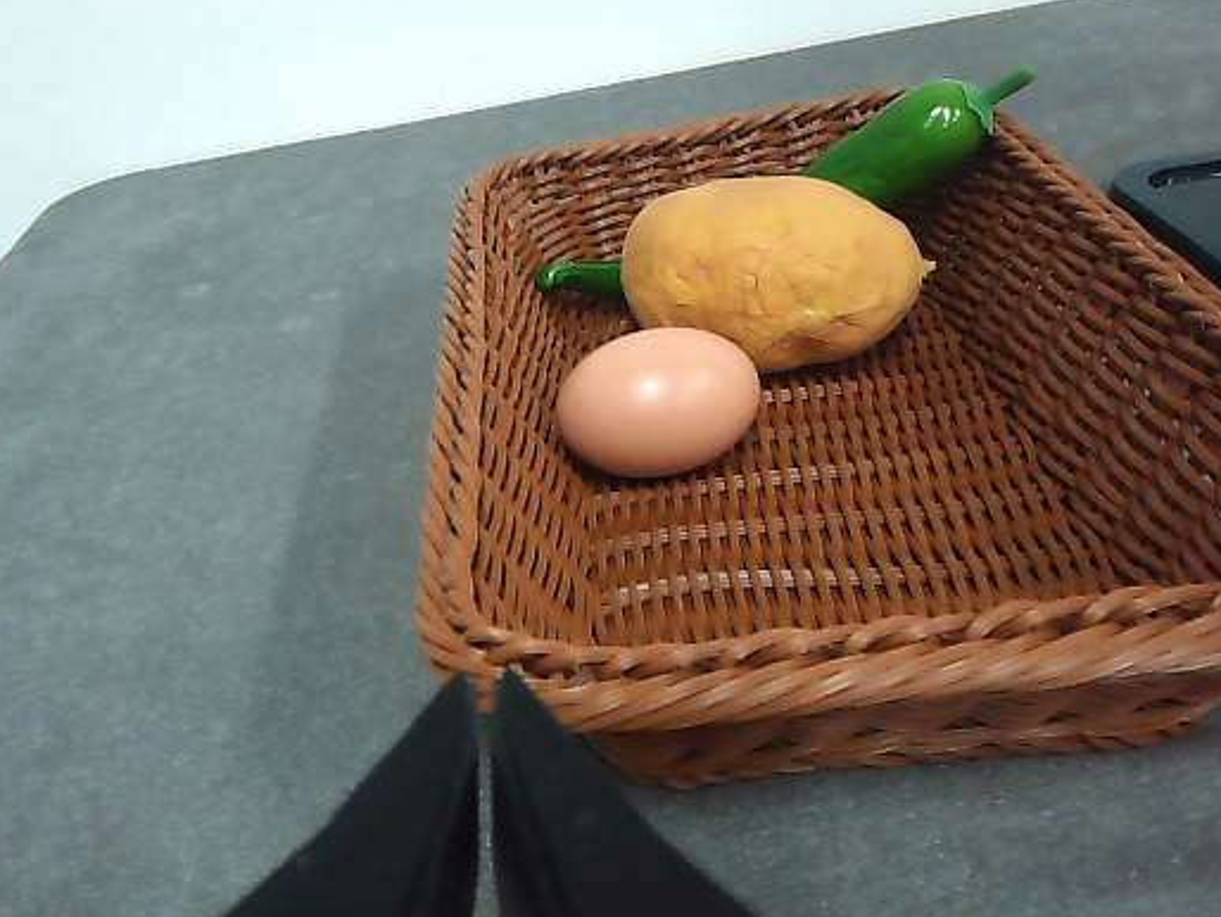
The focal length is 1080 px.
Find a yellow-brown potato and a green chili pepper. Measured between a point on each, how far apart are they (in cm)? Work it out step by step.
Yellow-brown potato: at (782, 264), depth ≈ 32.1 cm
Green chili pepper: at (930, 129), depth ≈ 35.9 cm
Gap in the image plane ≈ 7.8 cm
Depth gap = 35.9 − 32.1 = 3.8 cm
Straight-line distance = √(gap in the image plane² + depth gap²) = √(7.8² + 3.8²) = 8.7 cm
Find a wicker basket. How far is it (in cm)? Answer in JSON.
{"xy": [956, 552], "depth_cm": 27.8}
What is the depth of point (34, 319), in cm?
54.0
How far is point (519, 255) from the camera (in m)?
0.400
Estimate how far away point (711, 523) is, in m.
0.302
